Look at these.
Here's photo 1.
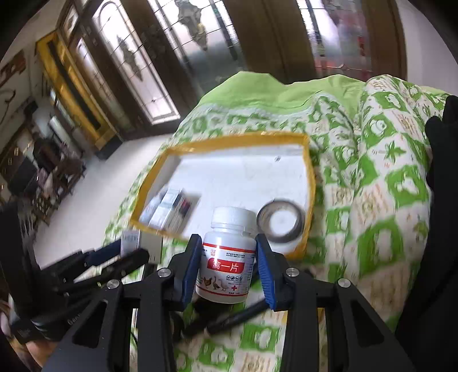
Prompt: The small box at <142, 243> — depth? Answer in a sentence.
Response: It's roughly 16.8 cm from the lens.

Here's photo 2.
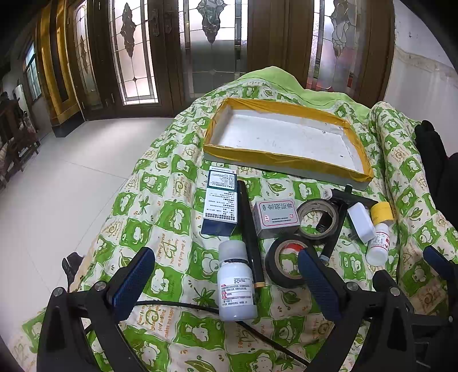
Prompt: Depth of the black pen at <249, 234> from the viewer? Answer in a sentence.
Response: It's about 19.1 cm away.

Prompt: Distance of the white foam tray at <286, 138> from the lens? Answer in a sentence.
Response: The white foam tray at <286, 138> sits about 33.1 cm away.

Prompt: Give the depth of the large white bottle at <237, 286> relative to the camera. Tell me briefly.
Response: About 13.6 cm from the camera.

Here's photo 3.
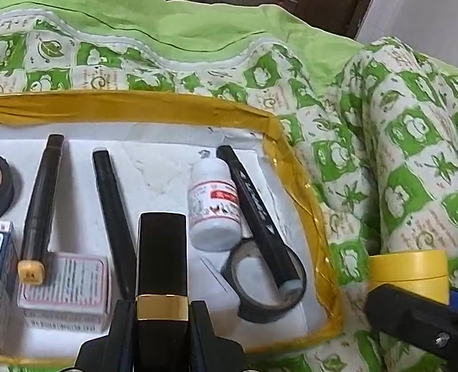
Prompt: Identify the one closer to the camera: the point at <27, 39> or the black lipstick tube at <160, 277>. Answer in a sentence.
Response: The nearer one is the black lipstick tube at <160, 277>.

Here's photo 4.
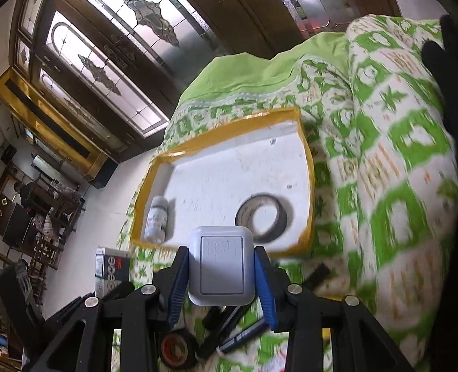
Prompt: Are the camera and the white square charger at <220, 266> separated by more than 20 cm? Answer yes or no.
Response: no

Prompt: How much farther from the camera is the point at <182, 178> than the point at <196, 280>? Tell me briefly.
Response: 27.5 cm.

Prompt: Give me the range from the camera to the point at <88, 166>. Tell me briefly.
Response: Approximately 235.3 cm.

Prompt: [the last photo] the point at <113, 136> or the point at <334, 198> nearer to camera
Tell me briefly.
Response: The point at <334, 198>, I think.

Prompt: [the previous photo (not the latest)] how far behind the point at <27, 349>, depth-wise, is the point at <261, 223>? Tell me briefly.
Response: 7.9 cm.

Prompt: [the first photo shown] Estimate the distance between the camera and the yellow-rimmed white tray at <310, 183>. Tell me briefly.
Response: 20.4 cm from the camera.

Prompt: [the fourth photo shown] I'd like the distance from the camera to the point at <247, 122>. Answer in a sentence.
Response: Its depth is about 28.1 cm.

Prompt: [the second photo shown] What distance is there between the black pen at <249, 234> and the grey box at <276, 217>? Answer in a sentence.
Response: That's roughly 3.5 cm.

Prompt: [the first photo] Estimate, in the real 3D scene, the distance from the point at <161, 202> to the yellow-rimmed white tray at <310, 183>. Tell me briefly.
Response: Around 23.1 cm.

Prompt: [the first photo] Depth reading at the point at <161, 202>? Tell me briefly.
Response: Somewhere near 28.1 cm.

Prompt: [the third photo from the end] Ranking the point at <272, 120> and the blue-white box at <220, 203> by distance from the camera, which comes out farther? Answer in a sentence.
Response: My answer is the point at <272, 120>.

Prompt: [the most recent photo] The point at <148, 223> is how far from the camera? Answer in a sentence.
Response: The point at <148, 223> sits about 29.3 cm away.

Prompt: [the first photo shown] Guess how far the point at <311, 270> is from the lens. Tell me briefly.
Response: Depth: 17.8 cm.

